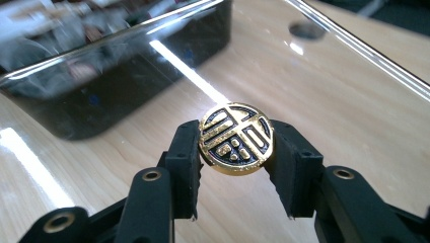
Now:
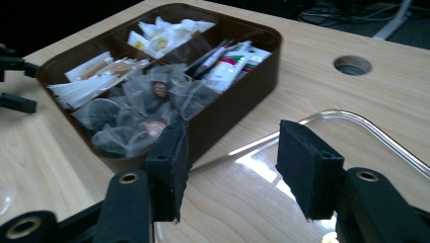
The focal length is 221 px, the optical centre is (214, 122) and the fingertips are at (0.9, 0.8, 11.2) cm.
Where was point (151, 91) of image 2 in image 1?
[84, 35]
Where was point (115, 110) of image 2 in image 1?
[40, 53]
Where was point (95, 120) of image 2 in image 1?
[16, 63]
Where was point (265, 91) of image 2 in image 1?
[215, 48]
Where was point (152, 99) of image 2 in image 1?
[83, 43]
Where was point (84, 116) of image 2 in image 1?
[4, 58]
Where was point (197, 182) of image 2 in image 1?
[129, 134]
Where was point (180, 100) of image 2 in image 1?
[114, 47]
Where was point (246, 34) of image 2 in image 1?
out of view
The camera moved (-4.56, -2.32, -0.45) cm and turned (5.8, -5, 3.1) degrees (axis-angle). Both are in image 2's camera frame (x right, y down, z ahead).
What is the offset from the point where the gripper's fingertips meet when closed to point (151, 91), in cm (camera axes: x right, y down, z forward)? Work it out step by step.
Match in image 1: (84, 35)
Lens distortion: small
Without the rotation = (84, 35) rotated by (-5.8, 5, -3.1) degrees = (109, 69)
Shift in x = 109 - 151 = -42 px
Pixels from centre = 109 - 214 = -105 px
Depth = (focal length * move right - pixels from centre * move ahead) / shift = (221 * (-4.56) - (-105) * (-0.45)) / (-42) = (-1007.76 - 47.25) / (-42) = -1055.01 / (-42) = 25.1 cm
Right of the camera = (x - centre x) * depth / focal length = (151 - 214) * 25.1 / 221 = -7.2 cm
Down from the camera = (y - centre y) * depth / focal length = (91 - 122) * 25.1 / 221 = -3.5 cm
Offset = (right, down, depth) - fingertips = (-7.2, -3.5, 25.1) - (0.9, 0.8, 11.2) = (-8.1, -4.3, 13.9) cm
Between the fingers? no
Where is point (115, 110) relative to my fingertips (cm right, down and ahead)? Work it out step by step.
Match in image 1: (40, 53)
Lens distortion: small
Without the rotation = (40, 53) rotated by (-5.8, 5, -3.1) degrees = (70, 88)
Shift in x = 70 - 115 = -45 px
Pixels from centre = 70 - 214 = -144 px
Depth = (focal length * move right - pixels from centre * move ahead) / shift = (221 * (-4.56) - (-144) * (-0.45)) / (-45) = (-1007.76 - 64.8) / (-45) = -1072.56 / (-45) = 23.8 cm
Right of the camera = (x - centre x) * depth / focal length = (115 - 214) * 23.8 / 221 = -10.7 cm
Down from the camera = (y - centre y) * depth / focal length = (110 - 122) * 23.8 / 221 = -1.3 cm
Offset = (right, down, depth) - fingertips = (-10.7, -1.3, 23.8) - (0.9, 0.8, 11.2) = (-11.6, -2.1, 12.6) cm
Between the fingers? no
